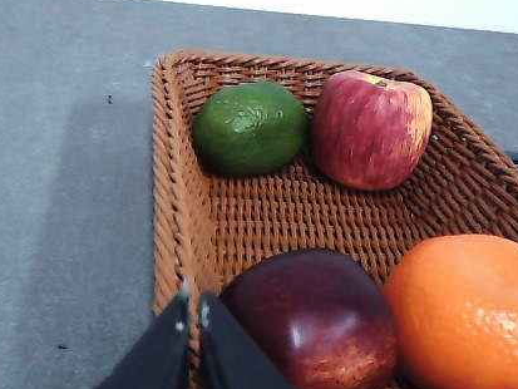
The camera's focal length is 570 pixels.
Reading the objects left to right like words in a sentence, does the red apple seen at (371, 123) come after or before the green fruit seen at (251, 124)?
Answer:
after
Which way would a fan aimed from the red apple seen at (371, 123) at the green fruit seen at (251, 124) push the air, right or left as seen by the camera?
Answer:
left
